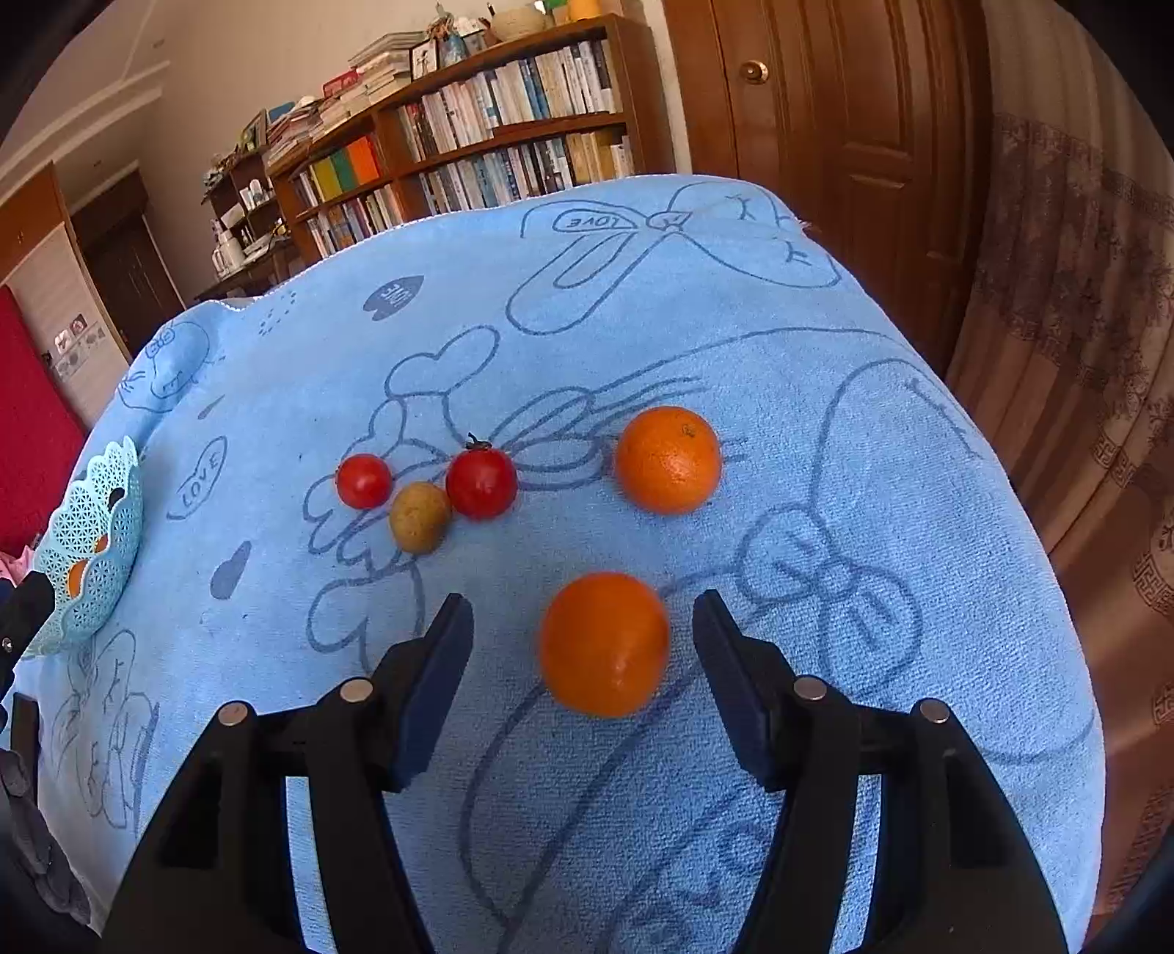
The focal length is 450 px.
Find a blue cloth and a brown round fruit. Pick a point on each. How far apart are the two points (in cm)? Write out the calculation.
Blue cloth: at (862, 534), depth ~ 13.9 cm
Brown round fruit: at (422, 511), depth ~ 16.3 cm
Gap across the image ~ 16.1 cm
Depth gap = 16.3 - 13.9 = 2.4 cm
Distance = sqrt(gap across the image**2 + depth gap**2) = sqrt(16.1**2 + 2.4**2) = 16.3 cm
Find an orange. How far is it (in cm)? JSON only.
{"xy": [605, 627], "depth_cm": 11.2}
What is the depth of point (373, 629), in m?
0.155
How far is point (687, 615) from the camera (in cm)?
13.7
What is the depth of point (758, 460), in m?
0.171
